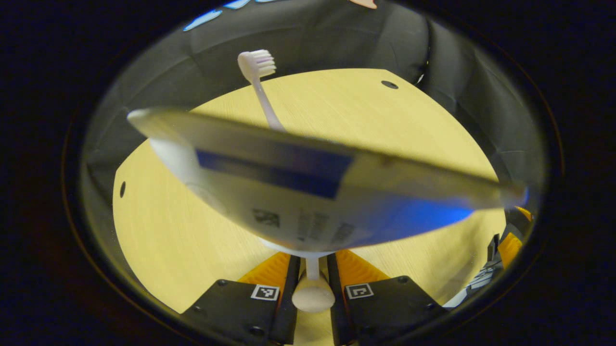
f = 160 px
depth to the point at (317, 101) (centimeters) = 19.7
the point at (377, 252) depth value (centimeters) = 11.5
distance between the point at (314, 89) and the point at (377, 252) (centimeters) = 26.6
the point at (332, 118)–the point at (296, 117) distance (centimeters) = 4.6
